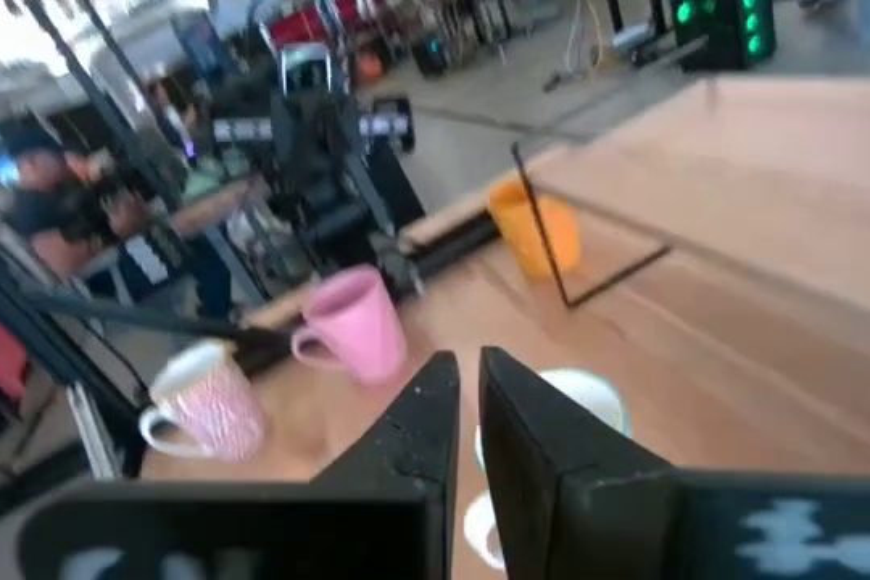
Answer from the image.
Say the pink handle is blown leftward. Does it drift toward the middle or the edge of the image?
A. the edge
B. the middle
A. the edge
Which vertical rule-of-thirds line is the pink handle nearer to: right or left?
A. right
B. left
B. left
